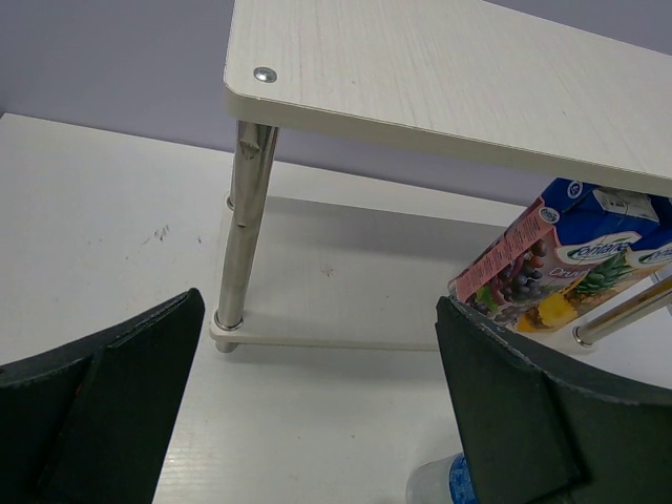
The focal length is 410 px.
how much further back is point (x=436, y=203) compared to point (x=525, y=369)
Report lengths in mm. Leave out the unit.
636
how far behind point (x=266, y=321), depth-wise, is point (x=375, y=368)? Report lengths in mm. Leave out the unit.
74
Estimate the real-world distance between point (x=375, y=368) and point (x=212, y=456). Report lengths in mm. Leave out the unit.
211
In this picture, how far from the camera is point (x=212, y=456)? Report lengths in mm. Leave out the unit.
412
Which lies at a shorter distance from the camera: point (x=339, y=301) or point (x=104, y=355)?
point (x=104, y=355)
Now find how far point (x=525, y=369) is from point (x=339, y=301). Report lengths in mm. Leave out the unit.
398
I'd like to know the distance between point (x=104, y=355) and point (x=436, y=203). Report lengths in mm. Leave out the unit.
679
